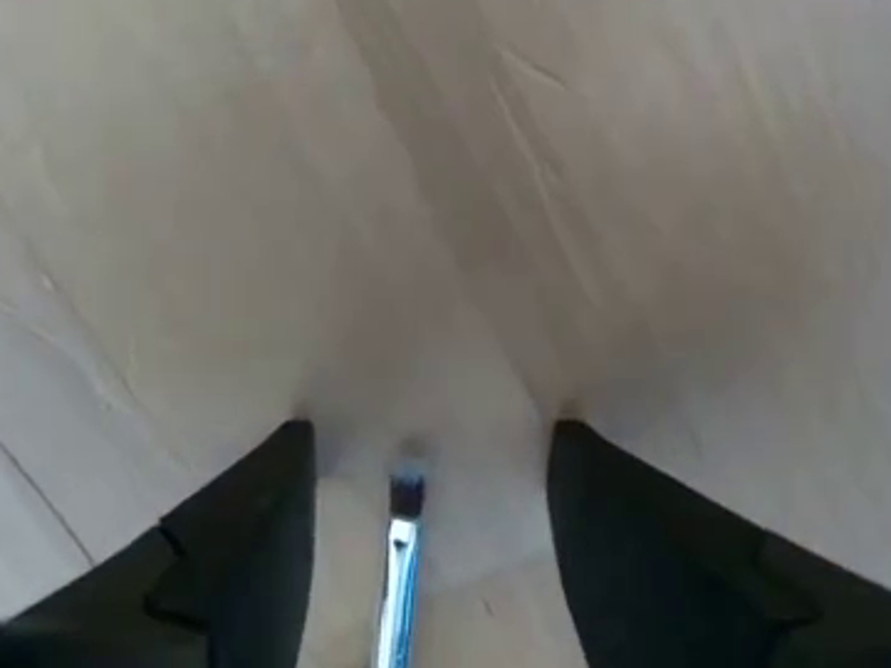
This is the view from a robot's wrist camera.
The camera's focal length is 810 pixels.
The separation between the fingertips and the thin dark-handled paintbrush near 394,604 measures 2 centimeters.
